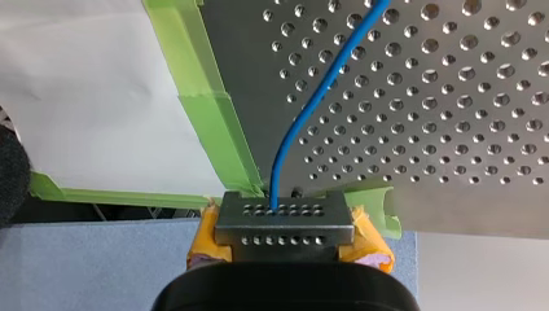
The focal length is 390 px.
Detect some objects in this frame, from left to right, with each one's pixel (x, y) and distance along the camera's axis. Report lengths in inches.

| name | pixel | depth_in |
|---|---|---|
| black fuzzy object | [14, 163] | 17.4 |
| green tape | [43, 187] | 19.4 |
| white paper sheet | [87, 87] | 13.2 |
| green tape | [183, 38] | 10.5 |
| green tape | [373, 200] | 13.0 |

